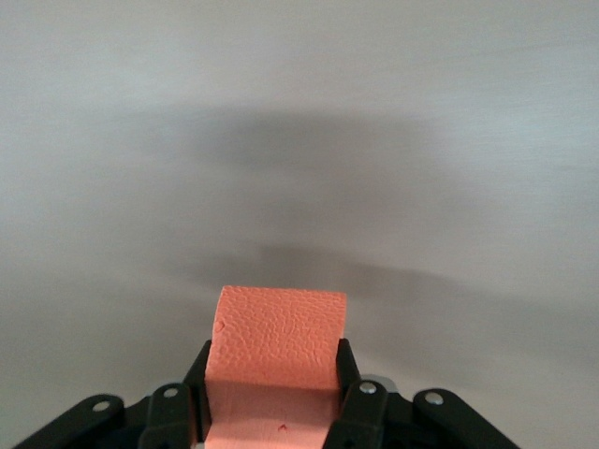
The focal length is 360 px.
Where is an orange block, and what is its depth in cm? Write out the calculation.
Position in the image: (271, 369)
Edge pixels: (207, 366), (336, 373)
Size in pixels = sqrt((336 - 207)^2 + (373 - 366)^2) = 129 px
Physical size ≈ 4.7 cm
Distance = focal length * physical size / size in pixels = 360 * 4.7 / 129 = 13.1 cm
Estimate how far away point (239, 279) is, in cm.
26.3
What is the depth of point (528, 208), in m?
0.204
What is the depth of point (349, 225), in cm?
23.3
